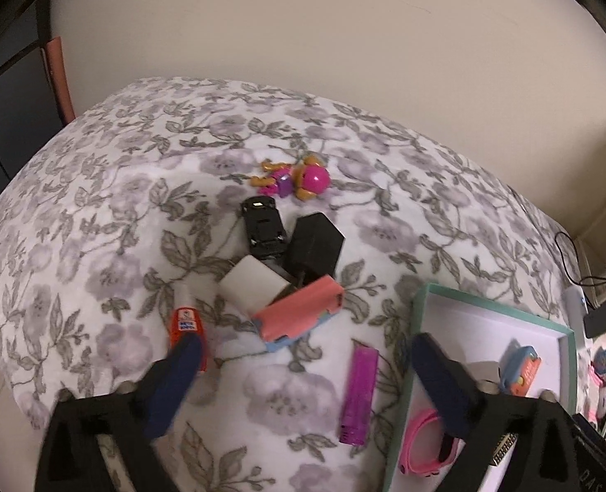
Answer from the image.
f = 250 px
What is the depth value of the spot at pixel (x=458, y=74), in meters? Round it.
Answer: 0.32 m or so.
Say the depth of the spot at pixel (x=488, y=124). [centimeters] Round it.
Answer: That's 36 cm.
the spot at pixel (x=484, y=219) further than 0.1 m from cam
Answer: yes
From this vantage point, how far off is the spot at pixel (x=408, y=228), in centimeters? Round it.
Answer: Approximately 28 cm.
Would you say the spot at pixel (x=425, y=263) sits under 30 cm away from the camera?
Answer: yes
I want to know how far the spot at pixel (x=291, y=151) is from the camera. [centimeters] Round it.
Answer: 32 cm.
